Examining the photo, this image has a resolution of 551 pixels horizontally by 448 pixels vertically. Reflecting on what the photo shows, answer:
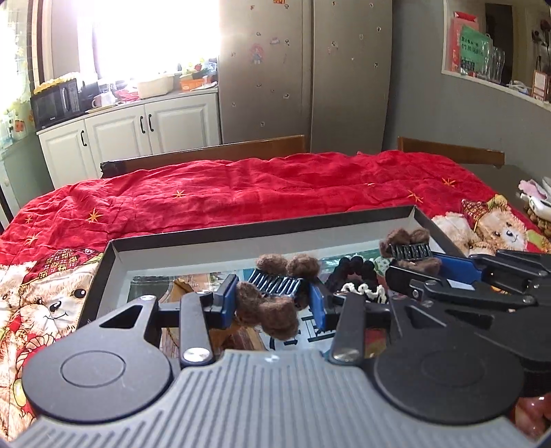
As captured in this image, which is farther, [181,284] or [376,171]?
[376,171]

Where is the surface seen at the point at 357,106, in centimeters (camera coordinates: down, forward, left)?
(-59.8, 121.8, -44.7)

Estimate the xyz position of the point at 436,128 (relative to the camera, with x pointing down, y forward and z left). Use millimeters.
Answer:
(-445, 1009, -798)

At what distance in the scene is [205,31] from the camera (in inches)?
57.40

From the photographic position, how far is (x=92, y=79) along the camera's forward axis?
1287 millimetres

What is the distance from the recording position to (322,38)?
990 mm

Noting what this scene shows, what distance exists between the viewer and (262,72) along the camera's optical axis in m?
1.05

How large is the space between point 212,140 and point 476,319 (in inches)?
63.13

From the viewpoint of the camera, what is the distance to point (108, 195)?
0.35 m

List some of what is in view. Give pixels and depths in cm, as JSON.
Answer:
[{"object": "black scrunchie", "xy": [351, 272], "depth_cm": 18.5}, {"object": "red bear-print cloth", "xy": [240, 192], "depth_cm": 33.7}, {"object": "box", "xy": [114, 248], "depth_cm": 20.7}]

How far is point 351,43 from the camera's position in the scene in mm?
1020

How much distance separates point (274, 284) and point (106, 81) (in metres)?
2.02

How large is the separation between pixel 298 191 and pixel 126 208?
24.1 cm

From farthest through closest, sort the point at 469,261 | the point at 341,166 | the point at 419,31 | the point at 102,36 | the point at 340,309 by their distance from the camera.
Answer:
the point at 102,36
the point at 419,31
the point at 341,166
the point at 469,261
the point at 340,309

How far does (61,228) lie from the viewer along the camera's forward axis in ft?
0.90

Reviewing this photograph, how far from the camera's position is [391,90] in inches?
49.08

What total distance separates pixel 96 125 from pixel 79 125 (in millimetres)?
144
